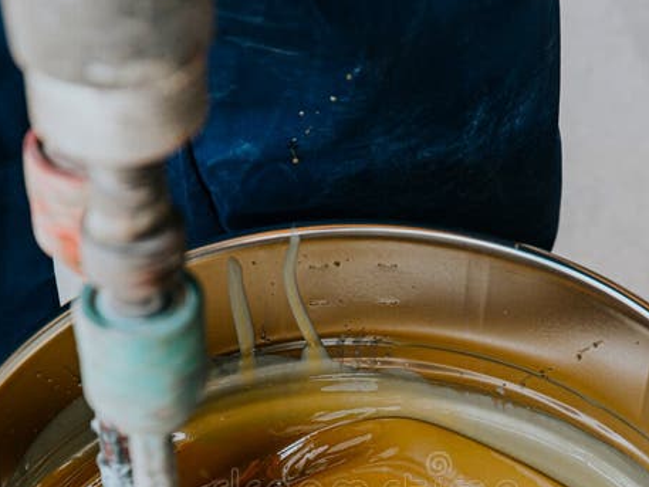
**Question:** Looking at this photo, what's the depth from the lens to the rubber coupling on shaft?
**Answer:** Around 26.0 inches

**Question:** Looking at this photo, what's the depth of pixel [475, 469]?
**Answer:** Around 38.6 inches

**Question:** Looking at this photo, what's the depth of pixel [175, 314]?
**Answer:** Around 26.1 inches

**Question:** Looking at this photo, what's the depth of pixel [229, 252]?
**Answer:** Around 36.5 inches

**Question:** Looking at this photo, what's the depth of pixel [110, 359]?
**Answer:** Around 26.0 inches

